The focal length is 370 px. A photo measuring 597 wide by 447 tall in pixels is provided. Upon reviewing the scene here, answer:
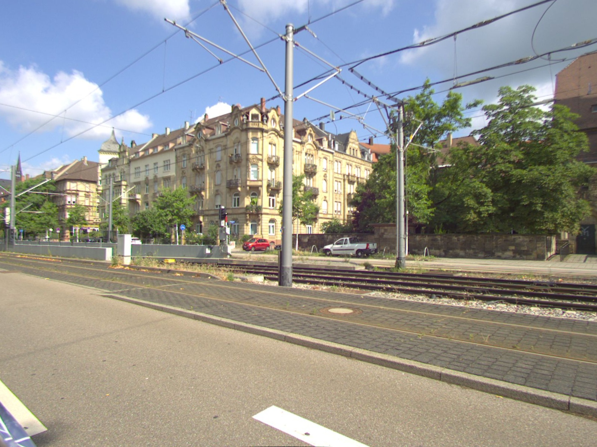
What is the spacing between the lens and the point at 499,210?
85.1 ft

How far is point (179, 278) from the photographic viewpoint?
12.1 meters

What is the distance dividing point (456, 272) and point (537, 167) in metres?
14.8

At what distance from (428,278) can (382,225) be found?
17.4m

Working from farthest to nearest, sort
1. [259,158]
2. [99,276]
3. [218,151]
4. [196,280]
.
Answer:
[218,151] → [259,158] → [99,276] → [196,280]

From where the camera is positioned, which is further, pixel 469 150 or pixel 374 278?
pixel 469 150

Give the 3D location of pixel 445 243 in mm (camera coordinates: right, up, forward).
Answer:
(11129, -1443, 28551)

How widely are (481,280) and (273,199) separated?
41.9 meters

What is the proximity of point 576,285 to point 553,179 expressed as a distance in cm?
1527

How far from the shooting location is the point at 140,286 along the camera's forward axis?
10307 mm

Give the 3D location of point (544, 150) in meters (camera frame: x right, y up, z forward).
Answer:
(16.38, 4.76, 25.34)

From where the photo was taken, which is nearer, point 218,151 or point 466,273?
point 466,273

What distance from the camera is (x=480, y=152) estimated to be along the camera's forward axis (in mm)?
26655

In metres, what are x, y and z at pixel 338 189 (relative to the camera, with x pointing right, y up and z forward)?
(7.23, 6.06, 67.32)

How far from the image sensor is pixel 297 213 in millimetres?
33791

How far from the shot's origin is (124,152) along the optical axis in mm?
73748

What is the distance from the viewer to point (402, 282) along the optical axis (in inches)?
528

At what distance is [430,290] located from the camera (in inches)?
431

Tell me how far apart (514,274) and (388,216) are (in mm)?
18730

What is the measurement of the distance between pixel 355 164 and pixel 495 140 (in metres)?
45.6

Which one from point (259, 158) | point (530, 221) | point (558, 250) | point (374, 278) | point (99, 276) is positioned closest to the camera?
point (99, 276)

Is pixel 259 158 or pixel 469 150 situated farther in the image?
pixel 259 158

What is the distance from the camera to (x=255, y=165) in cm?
5081
